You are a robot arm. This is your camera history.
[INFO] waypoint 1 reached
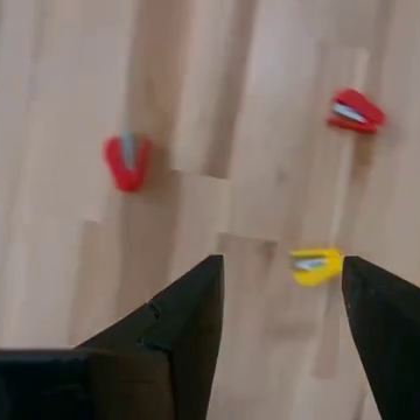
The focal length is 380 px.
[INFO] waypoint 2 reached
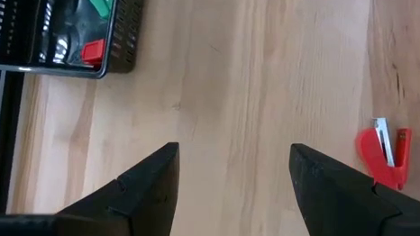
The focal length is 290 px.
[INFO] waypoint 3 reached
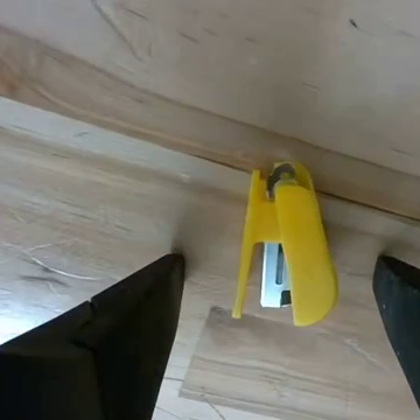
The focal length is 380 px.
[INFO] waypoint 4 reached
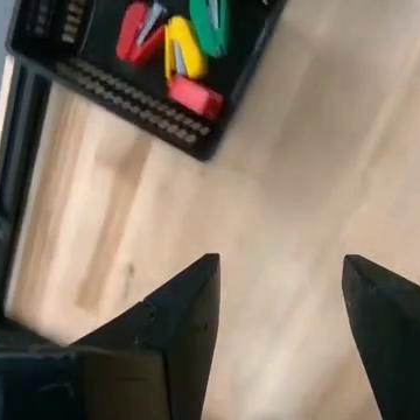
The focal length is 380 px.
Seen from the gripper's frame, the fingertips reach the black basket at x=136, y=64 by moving 3.5 inches left, 2.5 inches up and 7.3 inches forward.
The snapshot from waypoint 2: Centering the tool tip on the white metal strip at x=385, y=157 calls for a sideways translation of 3.8 inches right.
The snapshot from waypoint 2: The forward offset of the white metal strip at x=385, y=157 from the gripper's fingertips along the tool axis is 2.4 inches.
